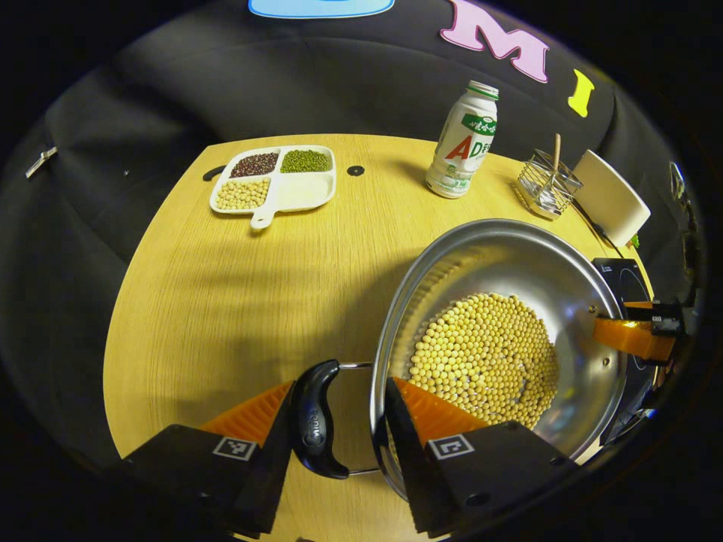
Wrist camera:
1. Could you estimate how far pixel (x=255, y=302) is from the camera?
7.8 inches
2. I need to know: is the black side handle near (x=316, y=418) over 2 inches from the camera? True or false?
true
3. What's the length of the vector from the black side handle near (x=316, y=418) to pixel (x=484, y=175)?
18.9 inches
